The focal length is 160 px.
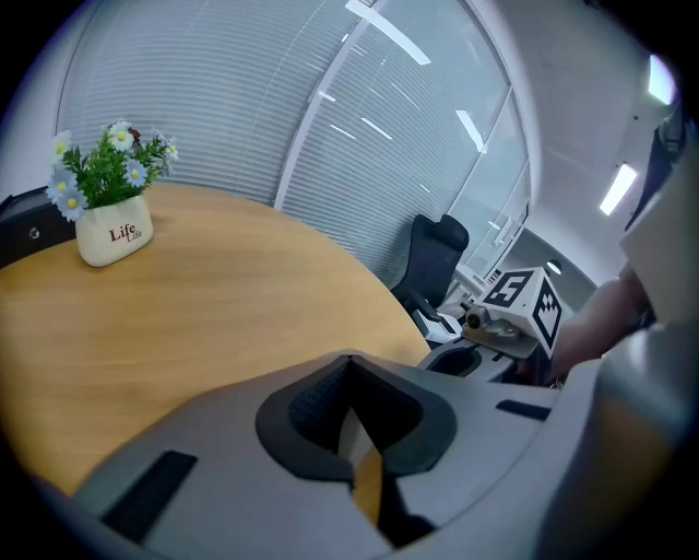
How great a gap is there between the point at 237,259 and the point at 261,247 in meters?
0.07

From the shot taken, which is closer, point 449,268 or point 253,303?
point 253,303

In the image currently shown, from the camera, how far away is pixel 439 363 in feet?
0.53

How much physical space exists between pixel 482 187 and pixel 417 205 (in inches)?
29.78

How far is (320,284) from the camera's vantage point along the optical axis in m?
0.28

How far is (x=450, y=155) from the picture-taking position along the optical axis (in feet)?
2.58

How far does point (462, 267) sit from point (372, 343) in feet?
6.09

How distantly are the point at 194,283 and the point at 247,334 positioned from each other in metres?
0.10

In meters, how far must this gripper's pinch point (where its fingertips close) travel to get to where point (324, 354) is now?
0.09

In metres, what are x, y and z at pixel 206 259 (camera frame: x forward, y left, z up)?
(0.204, 0.213, 0.025)

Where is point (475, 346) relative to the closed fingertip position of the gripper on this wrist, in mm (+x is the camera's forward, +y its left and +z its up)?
(36, -133, -24)

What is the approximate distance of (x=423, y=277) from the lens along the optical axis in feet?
3.40

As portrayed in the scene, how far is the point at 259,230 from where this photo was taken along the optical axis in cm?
34.8

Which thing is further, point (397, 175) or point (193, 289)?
point (397, 175)

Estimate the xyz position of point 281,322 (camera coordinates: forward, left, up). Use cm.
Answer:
(18.8, 8.0, -5.6)

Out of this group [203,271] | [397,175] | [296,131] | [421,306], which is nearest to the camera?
[203,271]

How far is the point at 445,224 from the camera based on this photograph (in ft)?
3.05

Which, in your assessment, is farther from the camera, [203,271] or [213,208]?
[213,208]

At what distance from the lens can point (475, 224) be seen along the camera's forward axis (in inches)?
51.77

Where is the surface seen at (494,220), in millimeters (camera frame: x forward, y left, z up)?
(1403, -1608, 612)

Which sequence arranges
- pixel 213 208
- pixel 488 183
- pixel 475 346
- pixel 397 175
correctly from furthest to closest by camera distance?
pixel 488 183, pixel 397 175, pixel 213 208, pixel 475 346

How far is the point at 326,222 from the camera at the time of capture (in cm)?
77.2

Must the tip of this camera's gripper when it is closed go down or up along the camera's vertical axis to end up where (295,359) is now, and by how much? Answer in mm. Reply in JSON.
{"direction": "down", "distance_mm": 34}

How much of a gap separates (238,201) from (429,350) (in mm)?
642

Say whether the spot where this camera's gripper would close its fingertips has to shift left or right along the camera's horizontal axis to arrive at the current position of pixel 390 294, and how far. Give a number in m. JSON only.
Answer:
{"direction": "right", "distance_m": 0.089}

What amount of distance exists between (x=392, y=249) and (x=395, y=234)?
11.4 centimetres

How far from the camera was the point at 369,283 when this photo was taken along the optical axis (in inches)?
14.35
